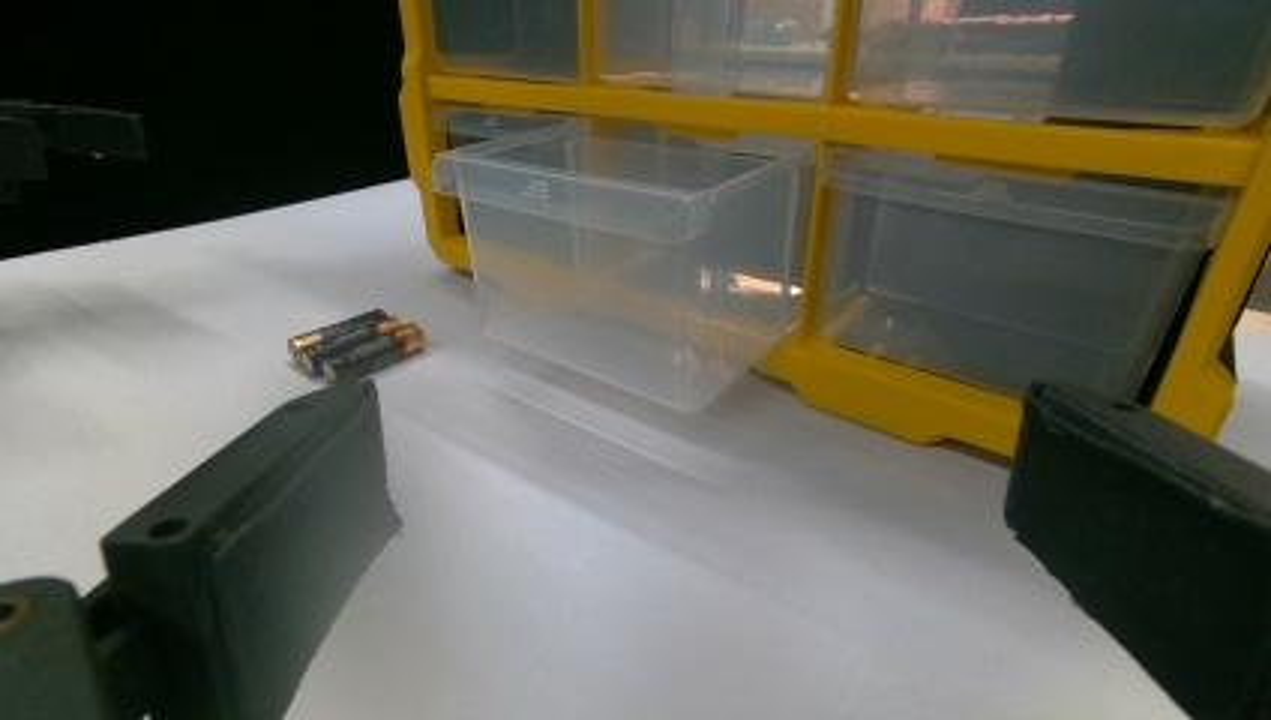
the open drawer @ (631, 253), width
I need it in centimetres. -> The physical width of the open drawer @ (631, 253) comes out to 13.2 centimetres.
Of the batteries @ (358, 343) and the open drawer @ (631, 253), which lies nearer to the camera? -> Between the batteries @ (358, 343) and the open drawer @ (631, 253), the lens is nearest to the open drawer.
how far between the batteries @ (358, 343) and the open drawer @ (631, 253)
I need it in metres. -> The actual distance between the batteries @ (358, 343) and the open drawer @ (631, 253) is close to 0.162 metres.
